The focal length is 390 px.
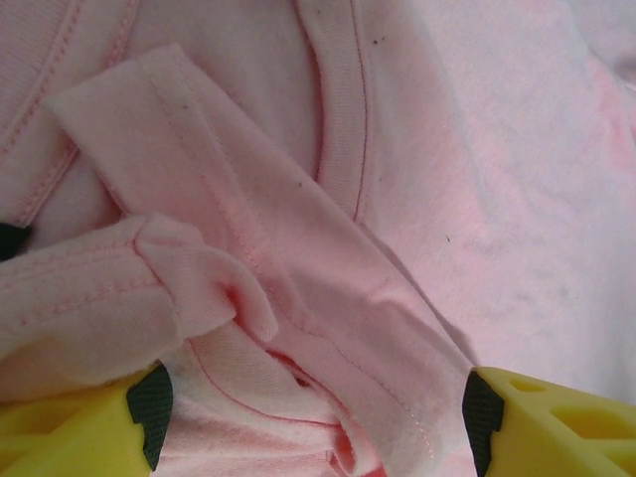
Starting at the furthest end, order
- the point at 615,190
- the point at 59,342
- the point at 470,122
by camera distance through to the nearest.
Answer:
the point at 615,190, the point at 470,122, the point at 59,342

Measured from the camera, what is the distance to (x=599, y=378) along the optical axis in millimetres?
323

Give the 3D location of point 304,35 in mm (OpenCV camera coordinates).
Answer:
(-2, -55, 104)

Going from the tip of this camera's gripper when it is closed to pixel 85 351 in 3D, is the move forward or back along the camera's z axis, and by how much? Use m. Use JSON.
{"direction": "back", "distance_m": 0.024}

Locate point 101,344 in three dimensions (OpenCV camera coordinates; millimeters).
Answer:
(-38, 19, 70)

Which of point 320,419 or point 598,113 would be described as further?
point 598,113

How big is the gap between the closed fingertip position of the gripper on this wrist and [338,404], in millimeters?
18

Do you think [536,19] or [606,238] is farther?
[606,238]

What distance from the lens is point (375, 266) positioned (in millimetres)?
119

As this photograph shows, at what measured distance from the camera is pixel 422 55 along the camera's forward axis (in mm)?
128

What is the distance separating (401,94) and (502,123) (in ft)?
0.207

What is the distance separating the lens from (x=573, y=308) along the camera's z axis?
25.7 cm

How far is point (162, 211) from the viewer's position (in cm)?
8.7

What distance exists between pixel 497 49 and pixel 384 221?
3.39 inches

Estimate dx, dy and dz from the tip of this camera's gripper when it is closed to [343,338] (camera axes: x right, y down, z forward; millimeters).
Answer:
(9, -6, 21)

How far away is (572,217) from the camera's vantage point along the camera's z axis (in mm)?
227

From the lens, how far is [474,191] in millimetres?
158

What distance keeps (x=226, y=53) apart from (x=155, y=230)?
1.79 inches

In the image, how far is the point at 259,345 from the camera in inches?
3.93

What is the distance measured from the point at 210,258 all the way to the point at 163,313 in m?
0.015

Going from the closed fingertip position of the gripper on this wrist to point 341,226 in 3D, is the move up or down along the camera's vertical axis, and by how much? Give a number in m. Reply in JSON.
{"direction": "up", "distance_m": 0.039}

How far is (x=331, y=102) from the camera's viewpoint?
0.363 ft

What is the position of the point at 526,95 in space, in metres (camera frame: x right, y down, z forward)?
(0.095, -0.064, 0.171)

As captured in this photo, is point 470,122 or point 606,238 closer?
point 470,122

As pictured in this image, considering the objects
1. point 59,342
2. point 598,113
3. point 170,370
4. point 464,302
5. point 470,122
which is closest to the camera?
point 59,342

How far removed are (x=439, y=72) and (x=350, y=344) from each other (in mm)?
96

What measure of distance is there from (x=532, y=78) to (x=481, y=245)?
3.06 inches
